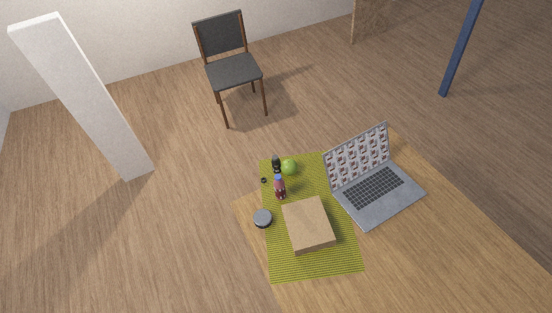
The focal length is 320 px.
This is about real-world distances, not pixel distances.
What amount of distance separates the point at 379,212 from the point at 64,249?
7.427ft

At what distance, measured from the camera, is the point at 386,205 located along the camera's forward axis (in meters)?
1.402

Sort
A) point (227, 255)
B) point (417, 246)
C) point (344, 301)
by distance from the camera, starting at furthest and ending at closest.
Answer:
1. point (227, 255)
2. point (417, 246)
3. point (344, 301)

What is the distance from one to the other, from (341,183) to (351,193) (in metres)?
0.065

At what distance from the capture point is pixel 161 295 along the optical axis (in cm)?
209.8

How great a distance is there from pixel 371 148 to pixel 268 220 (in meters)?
0.562

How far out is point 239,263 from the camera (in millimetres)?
2185

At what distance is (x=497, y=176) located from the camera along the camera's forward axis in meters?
2.414

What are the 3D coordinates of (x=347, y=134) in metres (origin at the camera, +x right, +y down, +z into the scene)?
(0.625, -0.195, 2.822)

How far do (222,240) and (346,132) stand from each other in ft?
4.551

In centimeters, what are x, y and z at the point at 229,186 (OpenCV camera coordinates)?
(-37.1, 24.1, 258.9)

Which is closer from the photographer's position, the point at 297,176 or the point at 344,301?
the point at 344,301

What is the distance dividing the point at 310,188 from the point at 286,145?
1319 mm

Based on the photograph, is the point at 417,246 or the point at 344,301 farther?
the point at 417,246

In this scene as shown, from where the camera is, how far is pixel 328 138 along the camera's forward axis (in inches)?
110.67

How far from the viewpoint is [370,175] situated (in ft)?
4.947

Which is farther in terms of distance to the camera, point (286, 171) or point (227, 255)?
point (227, 255)

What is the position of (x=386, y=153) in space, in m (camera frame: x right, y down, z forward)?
(0.518, -0.014, 1.525)

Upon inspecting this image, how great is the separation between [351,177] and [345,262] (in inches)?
15.20

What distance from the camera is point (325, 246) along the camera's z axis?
1308mm

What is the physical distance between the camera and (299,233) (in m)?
1.311

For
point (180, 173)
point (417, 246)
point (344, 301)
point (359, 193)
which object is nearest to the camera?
point (344, 301)

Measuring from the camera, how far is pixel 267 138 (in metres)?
2.880
